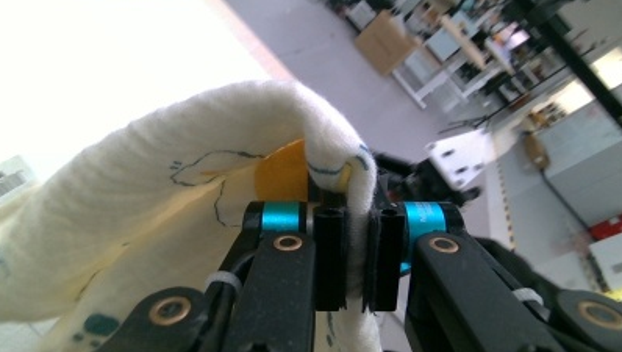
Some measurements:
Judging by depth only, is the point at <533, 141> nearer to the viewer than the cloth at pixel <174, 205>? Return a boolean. False
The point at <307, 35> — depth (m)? 2.48
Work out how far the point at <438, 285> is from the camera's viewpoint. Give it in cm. 6
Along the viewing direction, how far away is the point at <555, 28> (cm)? 84
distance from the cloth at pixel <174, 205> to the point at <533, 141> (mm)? 5437
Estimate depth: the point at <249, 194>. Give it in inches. 4
